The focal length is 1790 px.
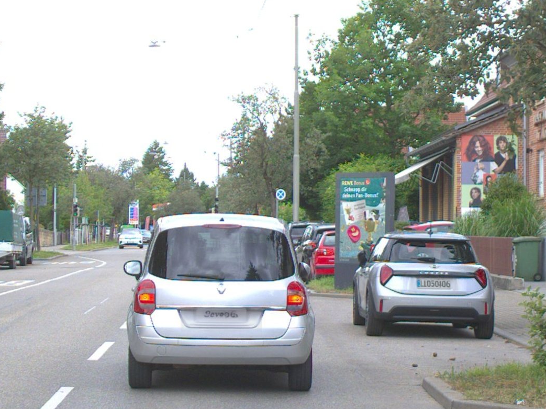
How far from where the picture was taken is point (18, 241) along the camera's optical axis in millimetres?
63181

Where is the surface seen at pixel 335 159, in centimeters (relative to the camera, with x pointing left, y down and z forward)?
(-278, -199, 7999)

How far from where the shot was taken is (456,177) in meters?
68.1

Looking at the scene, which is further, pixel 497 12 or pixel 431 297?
pixel 431 297

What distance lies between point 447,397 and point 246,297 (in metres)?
2.16

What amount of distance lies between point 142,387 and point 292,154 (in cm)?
6287

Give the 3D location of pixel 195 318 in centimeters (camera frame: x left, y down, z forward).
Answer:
(65, 95, 1506)

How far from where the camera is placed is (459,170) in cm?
6806

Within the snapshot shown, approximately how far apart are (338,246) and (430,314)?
1917 cm

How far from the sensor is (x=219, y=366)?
15005 mm

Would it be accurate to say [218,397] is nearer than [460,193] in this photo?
Yes

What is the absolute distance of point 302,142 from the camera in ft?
258

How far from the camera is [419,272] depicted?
24.1m

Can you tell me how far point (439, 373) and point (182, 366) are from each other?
4331 mm

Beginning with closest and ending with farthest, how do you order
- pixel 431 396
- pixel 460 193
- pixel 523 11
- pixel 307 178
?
pixel 523 11
pixel 431 396
pixel 460 193
pixel 307 178

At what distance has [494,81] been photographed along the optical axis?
54.2ft

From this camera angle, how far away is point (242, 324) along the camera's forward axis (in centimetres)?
1509

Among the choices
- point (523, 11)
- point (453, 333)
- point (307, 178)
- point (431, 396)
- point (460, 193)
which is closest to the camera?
point (523, 11)

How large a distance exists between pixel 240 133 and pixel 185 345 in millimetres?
64175

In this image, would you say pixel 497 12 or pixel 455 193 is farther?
pixel 455 193

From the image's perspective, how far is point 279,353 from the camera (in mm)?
15058

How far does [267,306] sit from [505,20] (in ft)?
12.0

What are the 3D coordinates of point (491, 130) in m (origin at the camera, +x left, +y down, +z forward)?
(-7.72, -2.61, 63.83)
